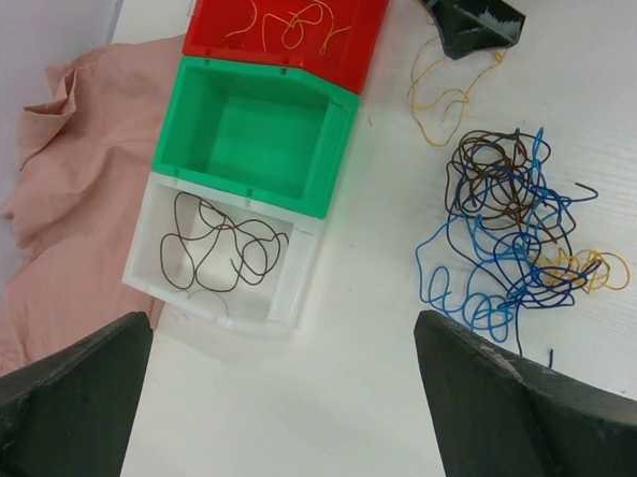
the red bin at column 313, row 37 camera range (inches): 19.1
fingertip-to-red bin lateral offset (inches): 1.2 to the right
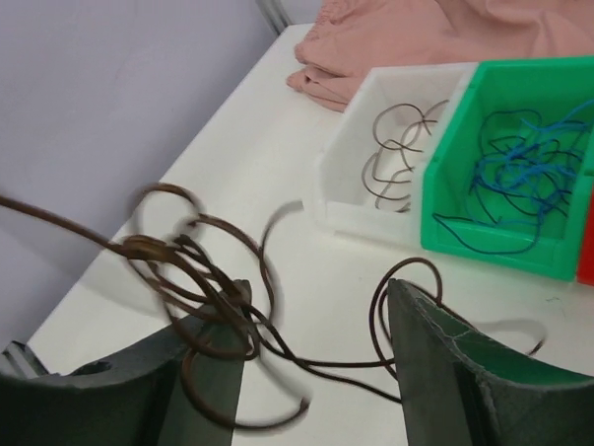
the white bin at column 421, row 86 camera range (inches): 17.5
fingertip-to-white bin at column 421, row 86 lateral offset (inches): 4.1 to the right
